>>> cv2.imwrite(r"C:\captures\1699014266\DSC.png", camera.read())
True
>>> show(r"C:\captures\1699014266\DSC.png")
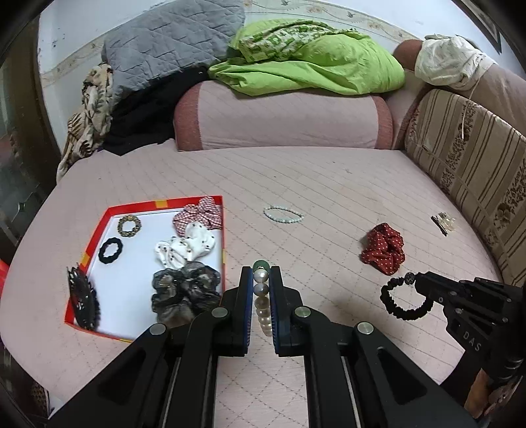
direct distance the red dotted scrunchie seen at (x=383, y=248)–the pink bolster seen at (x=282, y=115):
48.5 centimeters
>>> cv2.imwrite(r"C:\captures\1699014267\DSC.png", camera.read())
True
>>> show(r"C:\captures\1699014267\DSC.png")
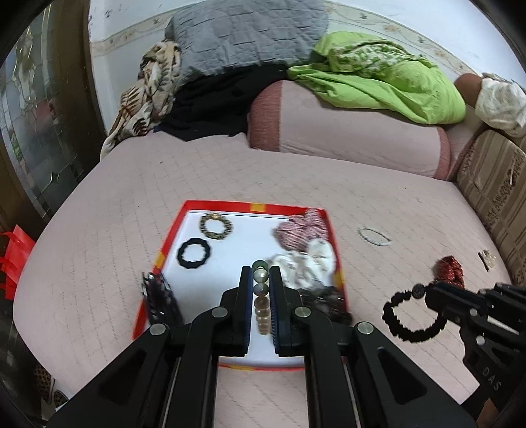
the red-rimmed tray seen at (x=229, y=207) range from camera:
36.6 centimeters
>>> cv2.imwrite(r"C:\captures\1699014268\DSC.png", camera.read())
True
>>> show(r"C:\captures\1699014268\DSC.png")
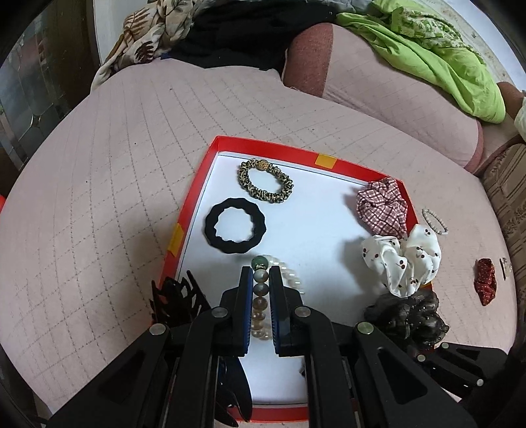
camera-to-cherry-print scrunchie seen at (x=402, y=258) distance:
13.9 centimeters
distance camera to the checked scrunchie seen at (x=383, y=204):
20.5 centimeters
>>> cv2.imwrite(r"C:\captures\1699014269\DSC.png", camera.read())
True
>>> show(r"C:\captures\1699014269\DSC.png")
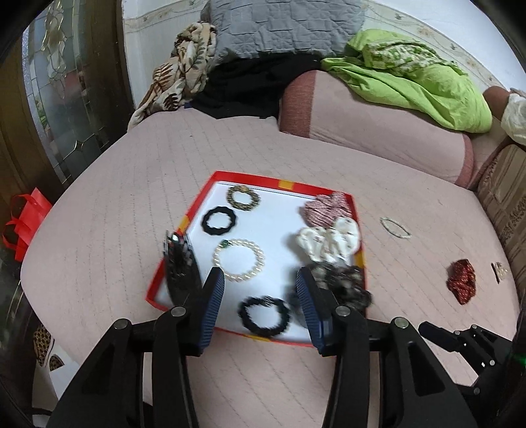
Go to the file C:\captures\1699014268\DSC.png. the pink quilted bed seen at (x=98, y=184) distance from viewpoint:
19.5 centimeters
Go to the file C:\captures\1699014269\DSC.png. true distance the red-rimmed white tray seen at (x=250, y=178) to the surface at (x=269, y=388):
33.3 centimeters
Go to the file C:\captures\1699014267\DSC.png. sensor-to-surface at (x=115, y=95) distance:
72.5 centimeters
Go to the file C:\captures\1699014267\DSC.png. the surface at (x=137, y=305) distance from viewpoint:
23.5 centimeters
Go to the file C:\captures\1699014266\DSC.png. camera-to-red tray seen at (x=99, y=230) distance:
30.7 centimeters
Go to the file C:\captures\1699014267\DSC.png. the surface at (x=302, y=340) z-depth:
6.9 centimeters
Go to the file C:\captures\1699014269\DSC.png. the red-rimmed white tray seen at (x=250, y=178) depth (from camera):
36.8 centimeters
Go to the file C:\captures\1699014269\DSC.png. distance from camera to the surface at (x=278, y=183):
36.3 centimeters
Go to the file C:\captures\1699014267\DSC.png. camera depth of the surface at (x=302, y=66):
53.3 centimeters
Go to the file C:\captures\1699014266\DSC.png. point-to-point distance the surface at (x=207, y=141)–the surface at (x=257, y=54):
33.8 centimeters
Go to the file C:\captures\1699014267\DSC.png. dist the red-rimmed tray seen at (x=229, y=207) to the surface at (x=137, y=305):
23.0 centimeters
